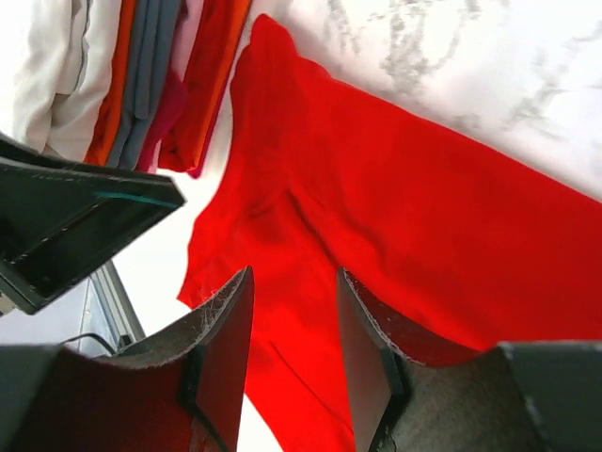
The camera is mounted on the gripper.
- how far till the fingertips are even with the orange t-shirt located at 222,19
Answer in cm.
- 23.1 centimetres
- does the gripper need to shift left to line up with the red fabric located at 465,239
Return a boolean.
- false
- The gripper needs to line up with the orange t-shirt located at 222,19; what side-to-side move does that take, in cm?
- left 5.7 centimetres
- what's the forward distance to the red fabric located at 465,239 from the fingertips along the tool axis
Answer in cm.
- 2.2 centimetres
